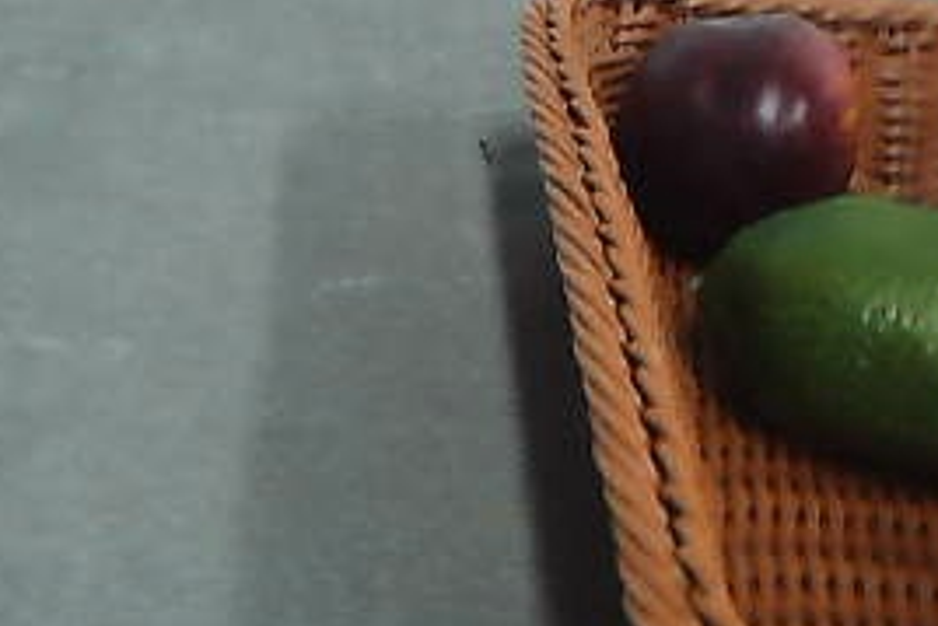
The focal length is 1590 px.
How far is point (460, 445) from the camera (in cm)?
35.1
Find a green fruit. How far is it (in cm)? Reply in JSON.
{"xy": [908, 333], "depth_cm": 31.8}
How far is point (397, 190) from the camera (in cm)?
45.1
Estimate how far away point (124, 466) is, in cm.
33.3
